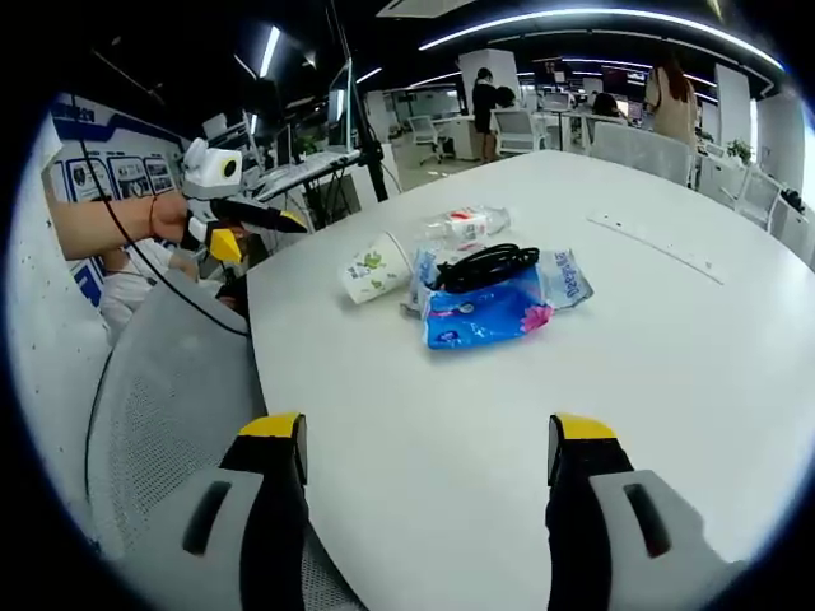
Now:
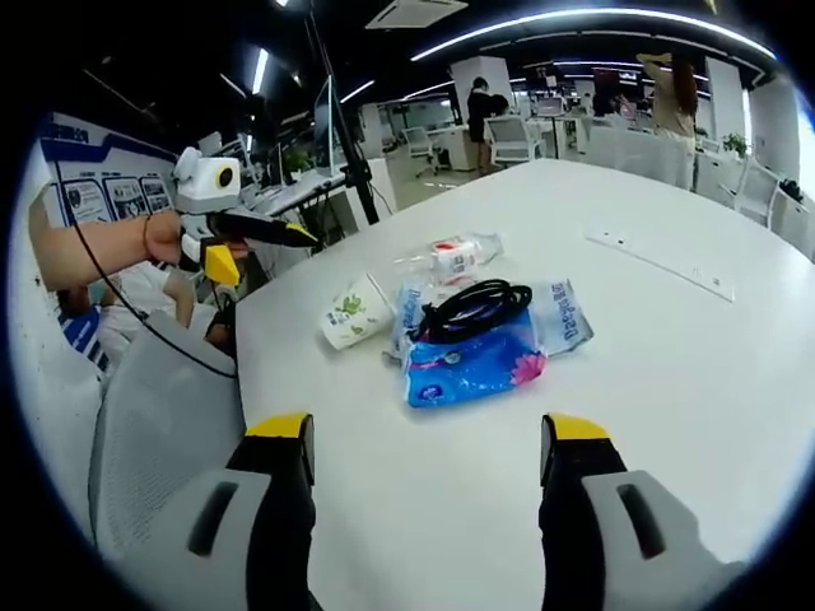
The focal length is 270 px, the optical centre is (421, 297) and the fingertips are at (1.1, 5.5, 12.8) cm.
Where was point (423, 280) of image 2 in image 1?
[438, 245]
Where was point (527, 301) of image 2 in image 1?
[535, 260]
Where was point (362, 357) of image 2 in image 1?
[380, 309]
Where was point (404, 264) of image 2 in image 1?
[421, 229]
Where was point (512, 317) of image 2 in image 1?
[521, 273]
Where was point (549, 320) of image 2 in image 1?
[553, 280]
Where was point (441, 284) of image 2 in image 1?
[454, 249]
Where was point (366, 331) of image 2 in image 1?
[385, 286]
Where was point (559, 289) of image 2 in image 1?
[562, 257]
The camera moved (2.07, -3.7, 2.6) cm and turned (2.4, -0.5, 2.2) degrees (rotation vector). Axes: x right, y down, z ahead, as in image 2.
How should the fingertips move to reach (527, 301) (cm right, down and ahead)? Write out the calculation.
Match in image 1: (535, 260)
Lens distortion: too large to triangulate
Depth by eye ~ 24.0 cm
Right of the camera ~ 10.0 cm
Down from the camera ~ 0.3 cm
Offset = (right, down, depth) - fingertips = (10.0, 0.3, 24.0) - (1.1, 5.5, 12.8) = (8.9, -5.2, 11.2) cm
Between the fingers? no
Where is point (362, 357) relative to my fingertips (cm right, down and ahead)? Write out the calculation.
Match in image 1: (380, 309)
Lens distortion: small
With the camera's turn undone = (380, 309) rotated by (-2.4, 0.5, -2.2) degrees = (383, 322)
Shift in y = 322 - 357 = -35 px
Pixels from centre = 322 - 297 = 25 px
Depth = (focal length * move down - pixels from centre * move ahead) / shift = (270 * (-3.7) - 25 * 2.6) / (-35) = (-999 - 65) / (-35) = -1064 / (-35) = 30.4 cm
Right of the camera ~ -6.9 cm
Down from the camera ~ 6.9 cm
Offset = (right, down, depth) - fingertips = (-6.9, 6.9, 30.4) - (1.1, 5.5, 12.8) = (-8.0, 1.4, 17.6) cm
Between the fingers? no
